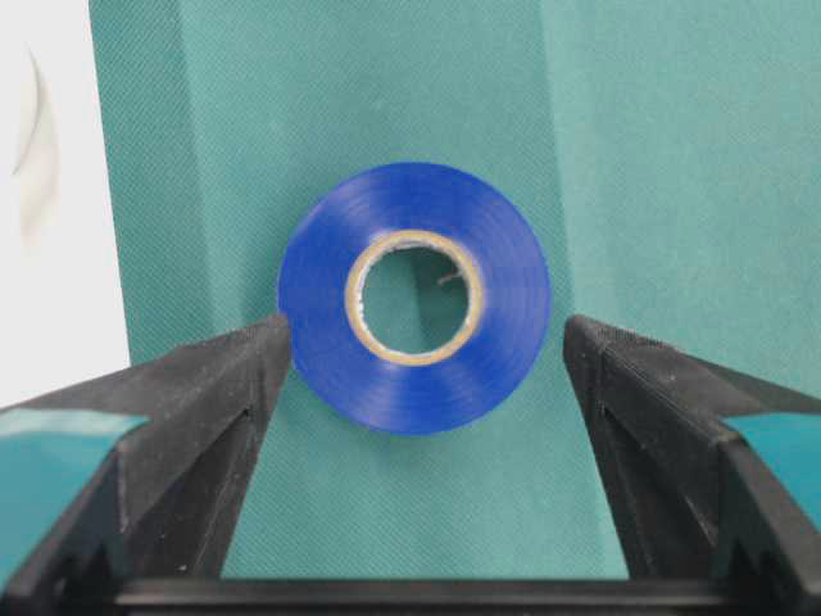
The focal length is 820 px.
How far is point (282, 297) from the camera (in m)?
0.22
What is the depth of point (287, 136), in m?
0.24
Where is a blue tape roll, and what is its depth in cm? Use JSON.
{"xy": [431, 392], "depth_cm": 22.2}
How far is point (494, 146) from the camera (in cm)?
24.3
